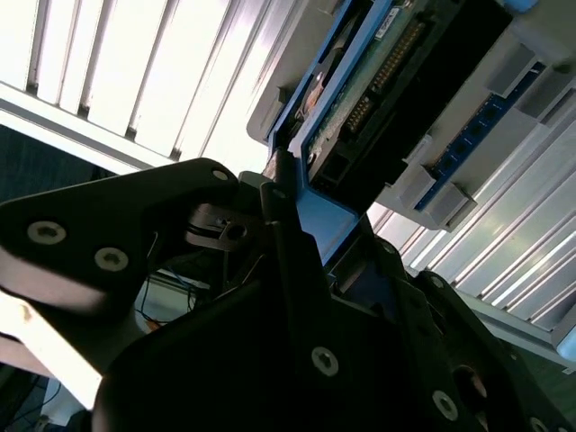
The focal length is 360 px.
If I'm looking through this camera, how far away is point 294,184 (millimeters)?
135
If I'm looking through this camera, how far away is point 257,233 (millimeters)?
111
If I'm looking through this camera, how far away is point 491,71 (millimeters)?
265
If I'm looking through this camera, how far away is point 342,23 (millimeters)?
203
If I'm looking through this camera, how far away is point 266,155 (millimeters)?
309
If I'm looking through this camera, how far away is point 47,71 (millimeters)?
273
